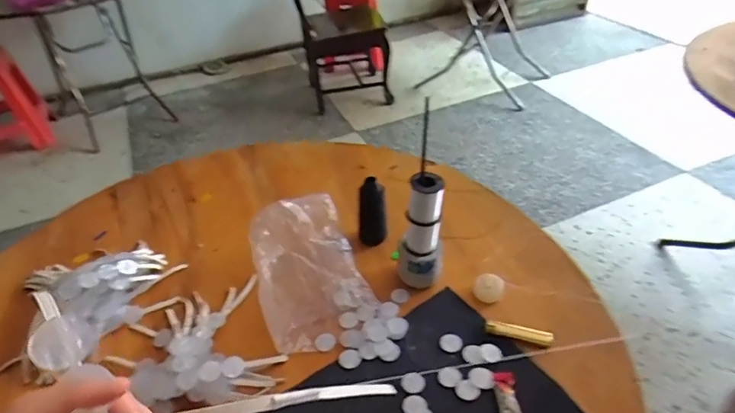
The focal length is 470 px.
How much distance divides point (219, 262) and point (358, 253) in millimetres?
219

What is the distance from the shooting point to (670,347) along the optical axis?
139.3 cm

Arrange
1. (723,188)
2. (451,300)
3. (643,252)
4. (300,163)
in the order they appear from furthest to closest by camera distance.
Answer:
(723,188) > (643,252) > (300,163) > (451,300)

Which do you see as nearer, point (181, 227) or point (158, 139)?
point (181, 227)

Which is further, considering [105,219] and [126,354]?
[105,219]

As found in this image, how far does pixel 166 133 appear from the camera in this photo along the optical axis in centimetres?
230.9

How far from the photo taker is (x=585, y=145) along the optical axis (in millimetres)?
2027

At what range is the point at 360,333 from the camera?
61.0 cm

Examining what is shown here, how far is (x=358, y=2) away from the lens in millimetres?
2400

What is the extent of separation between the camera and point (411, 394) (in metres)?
0.548

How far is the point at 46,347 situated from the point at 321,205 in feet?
1.678

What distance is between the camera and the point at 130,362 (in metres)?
0.593

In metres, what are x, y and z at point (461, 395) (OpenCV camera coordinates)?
(0.110, 0.221, 0.550)

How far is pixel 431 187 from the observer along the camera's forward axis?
1.894 ft

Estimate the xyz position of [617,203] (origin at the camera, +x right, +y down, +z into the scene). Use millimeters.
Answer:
(988, -11, 1860)

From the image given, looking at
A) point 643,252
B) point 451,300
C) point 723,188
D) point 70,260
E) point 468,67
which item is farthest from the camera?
point 468,67

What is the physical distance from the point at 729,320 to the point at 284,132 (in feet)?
6.128

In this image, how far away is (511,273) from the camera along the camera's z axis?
27.62 inches

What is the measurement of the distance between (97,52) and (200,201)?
1.869 metres

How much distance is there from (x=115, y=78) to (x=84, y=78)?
0.133 metres

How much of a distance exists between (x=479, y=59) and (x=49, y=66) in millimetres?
2117

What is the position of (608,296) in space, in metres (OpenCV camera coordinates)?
(0.773, 0.290, 1.514)

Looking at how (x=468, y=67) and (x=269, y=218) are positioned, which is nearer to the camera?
(x=269, y=218)
